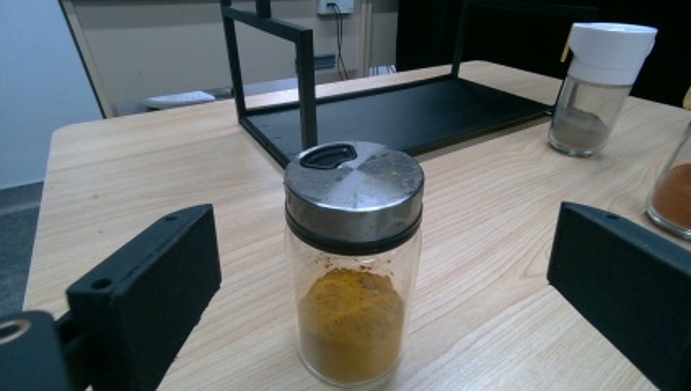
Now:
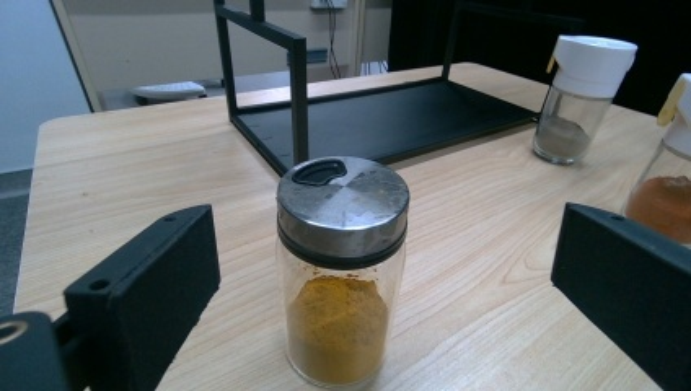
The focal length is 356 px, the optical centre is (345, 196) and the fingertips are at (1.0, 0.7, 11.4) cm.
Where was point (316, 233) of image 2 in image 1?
[327, 216]
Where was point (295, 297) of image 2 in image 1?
[306, 292]
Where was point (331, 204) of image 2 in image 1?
[342, 186]
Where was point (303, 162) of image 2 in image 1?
[311, 148]
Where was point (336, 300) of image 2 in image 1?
[349, 295]
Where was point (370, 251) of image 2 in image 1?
[384, 235]
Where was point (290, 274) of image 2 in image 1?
[301, 269]
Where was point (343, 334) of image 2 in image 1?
[356, 328]
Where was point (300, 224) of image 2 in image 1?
[309, 206]
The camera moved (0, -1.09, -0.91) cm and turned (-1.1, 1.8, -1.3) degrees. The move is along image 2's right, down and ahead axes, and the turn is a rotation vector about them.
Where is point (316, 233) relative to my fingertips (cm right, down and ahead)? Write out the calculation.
Match in image 1: (327, 216)
Lens distortion: small
With the camera's turn undone = (327, 216) rotated by (1.1, -1.8, 1.3) degrees = (315, 209)
Parallax in y = 209 - 233 = -24 px
Pixels from centre = 209 - 196 = 13 px
Depth = (focal length * move down - pixels from centre * move ahead) / parallax = (356 * (-1.09) - 13 * (-0.91)) / (-24) = (-388.04 - (-11.83)) / (-24) = -376.21 / (-24) = 15.7 cm
Right of the camera = (x - centre x) * depth / focal length = (316 - 345) * 15.7 / 356 = -1.3 cm
Down from the camera = (y - centre y) * depth / focal length = (233 - 196) * 15.7 / 356 = 1.6 cm
Offset = (right, down, depth) - fingertips = (-1.3, 1.6, 15.7) - (1.0, 0.7, 11.4) = (-2.3, 0.9, 4.3) cm
Would closing now pinch that exact spot? no
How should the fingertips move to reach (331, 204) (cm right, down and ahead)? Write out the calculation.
Match in image 1: (342, 186)
Lens distortion: small
With the camera's turn undone = (342, 186) rotated by (1.1, -1.8, 1.3) degrees = (331, 179)
Parallax in y = 179 - 204 = -25 px
Pixels from centre = 179 - 196 = -17 px
Depth = (focal length * move down - pixels from centre * move ahead) / parallax = (356 * (-1.09) - (-17) * (-0.91)) / (-25) = (-388.04 - 15.47) / (-25) = -403.51 / (-25) = 16.1 cm
Right of the camera = (x - centre x) * depth / focal length = (331 - 345) * 16.1 / 356 = -0.6 cm
Down from the camera = (y - centre y) * depth / focal length = (204 - 196) * 16.1 / 356 = 0.4 cm
Offset = (right, down, depth) - fingertips = (-0.6, 0.4, 16.1) - (1.0, 0.7, 11.4) = (-1.6, -0.3, 4.7) cm
Would closing now pinch that exact spot? no
